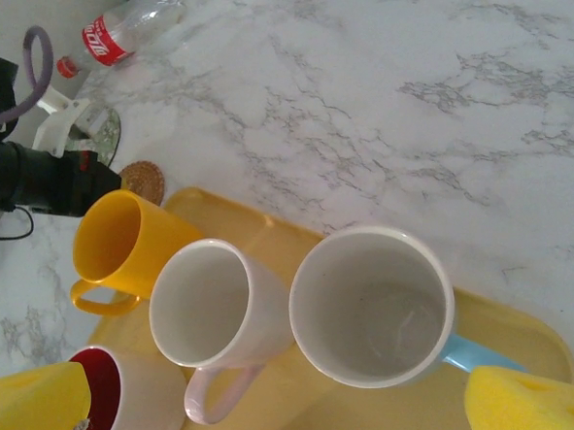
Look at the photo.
### Horizontally in the camera view, the space between the pink handle and the light blue cup at (373, 310) lies on which side of the pink handle, left or right?
right

### To bring the yellow cup at (126, 237) within the gripper's grasp, should the gripper travel toward the camera image's right side?
no

### If you set aside whichever of the yellow cup at (126, 237) and the pink handle is farther from the camera, is the yellow cup at (126, 237) what remains?
no

### If this photo were mirrored left-to-right, would the pink handle then appear to the left of the light blue cup at (373, 310)?
no

### If the robot kept only the right half of the image, would the yellow cup at (126, 237) still be visible?
no

### If a fog effect that thickens with distance were added to this image, which of the yellow cup at (126, 237) or the pink handle would stay more clearly visible?
the pink handle

